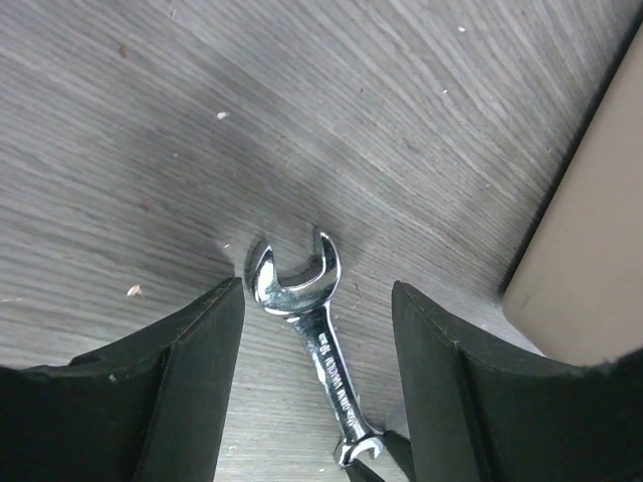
Say whether the spot at 86,77 is located less than 50 mm from the camera that shot this. (yes/no) no
Could you check which is nearer to the camera, the spot at 221,327 or the spot at 337,377? Of the spot at 221,327 and the spot at 337,377, the camera is closer to the spot at 221,327.
Tell which is farther away: the spot at 598,194 or the spot at 98,367. From the camera's viewpoint, the farther of the spot at 598,194 and the spot at 98,367 is the spot at 598,194.
I'm wondering how far the spot at 87,53 is from the spot at 337,377. Give it in mm. The spot at 337,377 and the spot at 87,53 are 165 mm apart.
Tell me if the spot at 592,66 is beyond 80 mm from the camera. (yes/no) yes
Can you tell how far the spot at 87,53 is from the camera? Give it in mm. The scene depth at the spot at 87,53 is 98 mm.
How long would a straight line from the spot at 598,194 to the spot at 592,66 be? Give it in mm. The real-world distance between the spot at 598,194 and the spot at 592,66 is approximately 61 mm.
